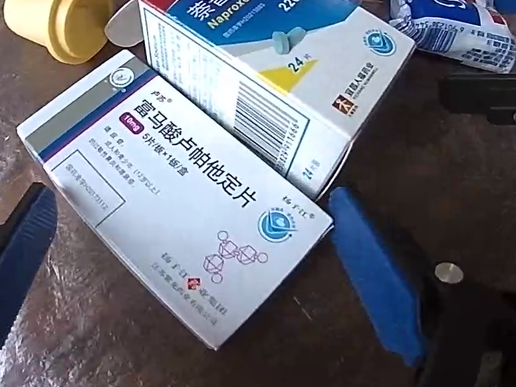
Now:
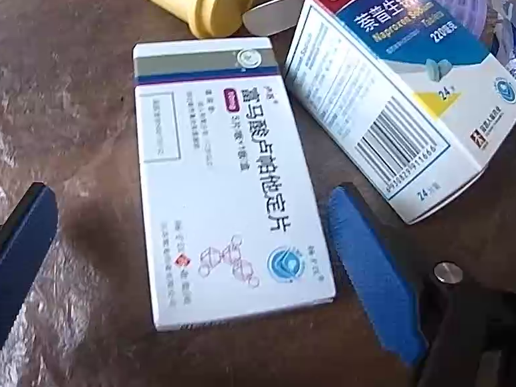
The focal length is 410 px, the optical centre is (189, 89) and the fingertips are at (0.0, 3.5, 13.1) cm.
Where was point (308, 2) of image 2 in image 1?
[142, 5]
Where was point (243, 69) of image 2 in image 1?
[122, 90]
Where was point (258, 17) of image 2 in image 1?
[117, 29]
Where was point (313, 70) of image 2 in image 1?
[170, 71]
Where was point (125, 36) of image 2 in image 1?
[4, 79]
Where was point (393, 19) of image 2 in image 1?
out of view
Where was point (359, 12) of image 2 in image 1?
[193, 1]
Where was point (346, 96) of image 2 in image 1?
[204, 89]
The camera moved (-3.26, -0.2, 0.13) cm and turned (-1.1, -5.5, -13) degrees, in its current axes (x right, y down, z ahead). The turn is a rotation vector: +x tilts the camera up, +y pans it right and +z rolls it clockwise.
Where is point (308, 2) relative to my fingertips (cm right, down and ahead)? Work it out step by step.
In image 1: (142, 5)
Lens distortion: small
With the camera's turn undone = (142, 5) rotated by (1.1, 5.5, 13) degrees = (202, -7)
Disparity in x = 202 − 308 = -106 px
Pixels from centre = 202 − 189 = 13 px
Depth = (focal length × move right − pixels from centre × move ahead) ÷ disparity = (410 × (-3.26) − 13 × 0.13) ÷ (-106) = (-1336.6 − 1.69) ÷ (-106) = -1338.29 ÷ (-106) = 12.6 cm
Right of the camera ≈ 3.9 cm
Down from the camera ≈ -2.8 cm
Offset = (right, down, depth) − fingertips = (3.9, -2.8, 12.6) − (0.0, 3.5, 13.1) = (3.9, -6.3, -0.5) cm
Would the fingertips close on that exact spot? no
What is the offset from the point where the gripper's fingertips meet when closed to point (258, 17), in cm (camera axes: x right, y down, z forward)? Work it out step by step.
In image 1: (117, 29)
Lens distortion: small
With the camera's turn undone = (117, 29) rotated by (1.1, 5.5, 13) degrees = (173, 12)
Disparity in x = 173 − 258 = -85 px
Pixels from centre = 173 − 189 = -16 px
Depth = (focal length × move right − pixels from centre × move ahead) ÷ disparity = (410 × (-3.26) − (-16) × 0.13) ÷ (-85) = (-1336.6 − (-2.08)) ÷ (-85) = -1334.52 ÷ (-85) = 15.7 cm
Right of the camera = (x − centre x) × depth ÷ focal length = (258 − 189) × 15.7 ÷ 410 = 2.6 cm
Down from the camera = (y − centre y) × depth ÷ focal length = (17 − 89) × 15.7 ÷ 410 = -2.8 cm
Offset = (right, down, depth) − fingertips = (2.6, -2.8, 15.7) − (0.0, 3.5, 13.1) = (2.6, -6.3, 2.6) cm
Would the fingertips close on that exact spot? no
